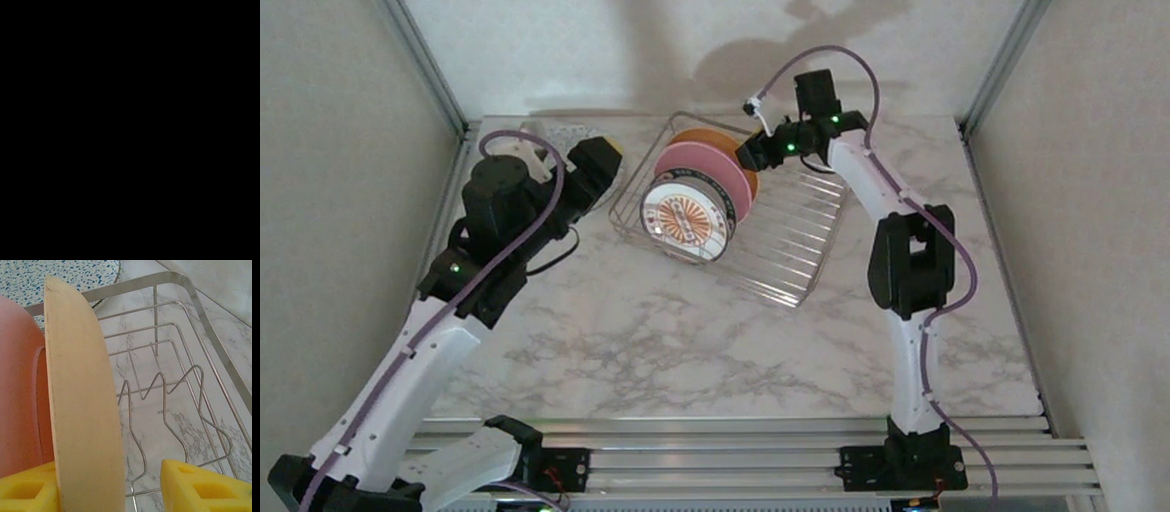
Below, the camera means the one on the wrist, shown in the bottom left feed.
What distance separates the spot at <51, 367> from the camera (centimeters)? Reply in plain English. The distance between the lens and the spot at <51, 367> is 6.4 centimeters.
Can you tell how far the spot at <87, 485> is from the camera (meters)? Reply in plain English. Along the camera's viewing axis, the spot at <87, 485> is 0.068 meters out.
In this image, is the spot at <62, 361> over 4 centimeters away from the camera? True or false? true
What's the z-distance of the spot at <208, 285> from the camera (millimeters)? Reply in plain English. Along the camera's viewing axis, the spot at <208, 285> is 331 millimeters out.
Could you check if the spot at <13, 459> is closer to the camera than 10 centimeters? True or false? true
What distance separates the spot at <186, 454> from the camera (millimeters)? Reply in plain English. Relative to the camera, the spot at <186, 454> sits at a depth of 243 millimeters.
